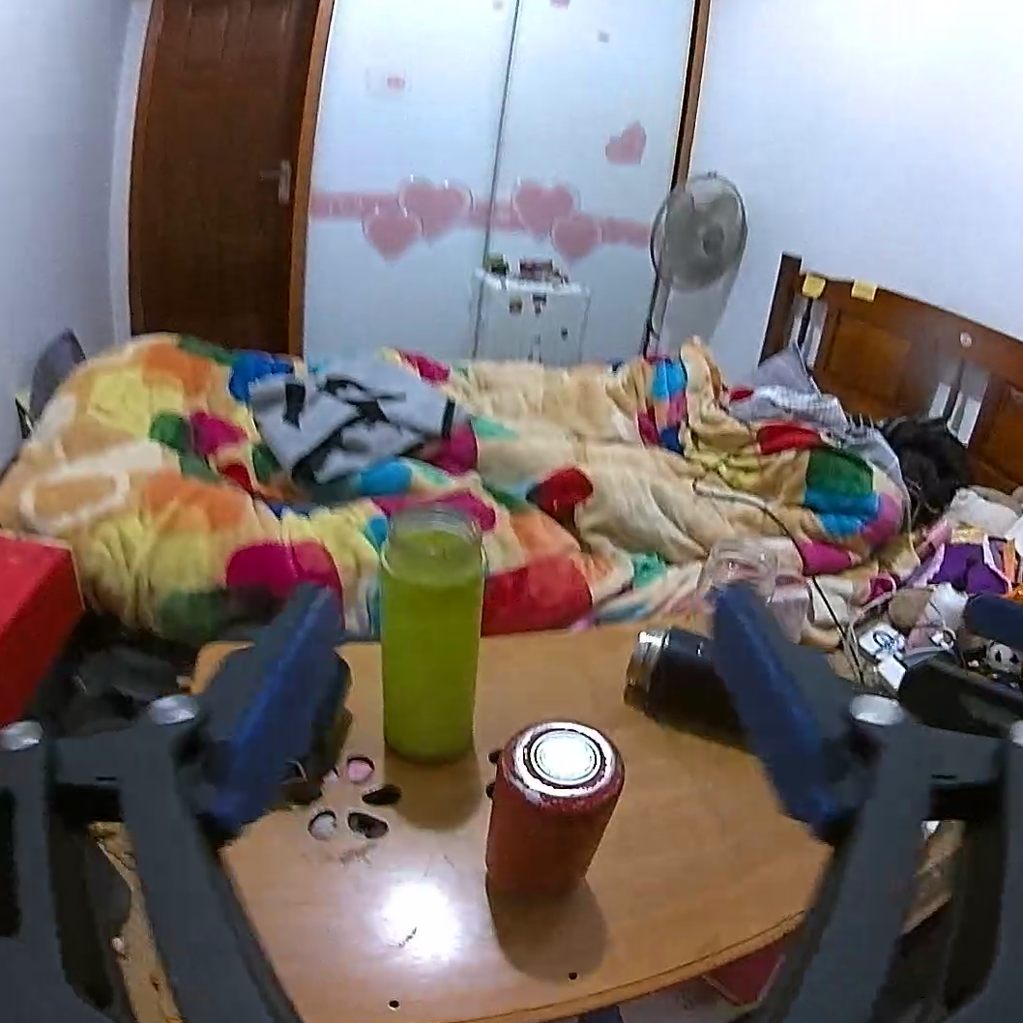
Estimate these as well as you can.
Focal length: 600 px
1. 0.03 metres: is the tall green bottle located at (430, 632) wider than that?
Yes.
2. depth check: the wooden table located at (682, 904) vs the red cup located at (552, 816), which is farther
The wooden table.
